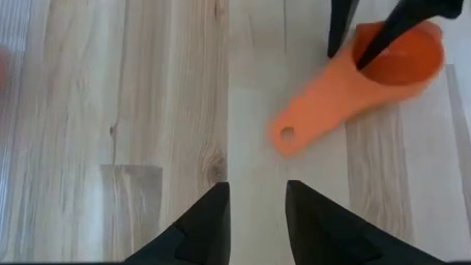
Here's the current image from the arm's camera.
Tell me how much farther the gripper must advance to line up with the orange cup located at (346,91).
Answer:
Around 0.126 m forward.
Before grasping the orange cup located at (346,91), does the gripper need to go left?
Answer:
No
